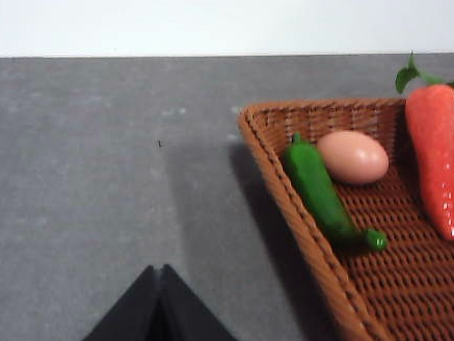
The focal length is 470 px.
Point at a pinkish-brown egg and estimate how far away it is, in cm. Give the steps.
Pixel: (354, 157)
Opposite edges: (352, 131), (352, 183)
Size in pixels = 183 - 131 = 52 px
Actual size ≈ 4.3 cm
Distance from the camera = focal length * actual size / size in pixels = 470 * 4.3 / 52 = 38.9 cm
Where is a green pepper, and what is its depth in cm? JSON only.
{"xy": [323, 193], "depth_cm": 34.7}
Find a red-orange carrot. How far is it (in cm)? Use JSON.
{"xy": [437, 157], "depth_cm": 36.1}
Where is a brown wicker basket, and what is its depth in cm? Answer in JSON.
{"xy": [401, 332], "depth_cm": 27.3}
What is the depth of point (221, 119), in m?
0.540
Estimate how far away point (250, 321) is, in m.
0.293
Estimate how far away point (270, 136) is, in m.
0.416
